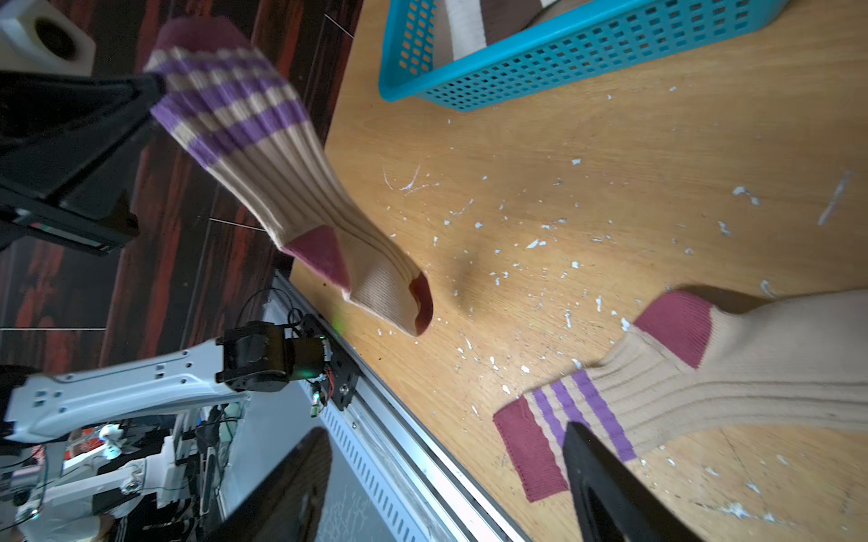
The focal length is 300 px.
Where is the basket at [607, 36] vertically relative to where my hand is pointing, in the wrist camera image? No need to be exact. Looks like 13 centimetres up.
What's the distance between the gripper's fingertips and the sock at [700, 367]? No need to be exact. I estimate 21 centimetres.
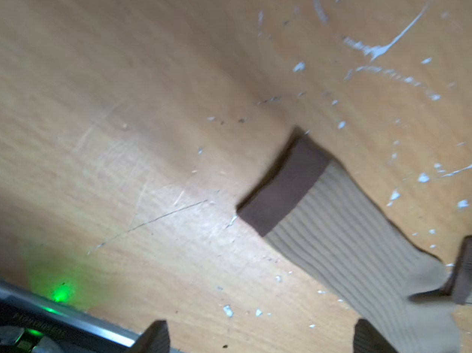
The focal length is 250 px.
What's the distance between the gripper's fingertips and the ribbed tan sock at [310, 211]? No need to be exact. I estimate 11 centimetres.
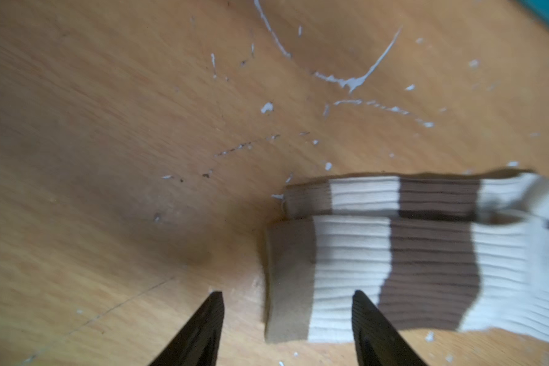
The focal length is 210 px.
What's the distance between the gripper's fingertips and the sock at [444, 199]? No need to be exact. I estimate 12 centimetres.
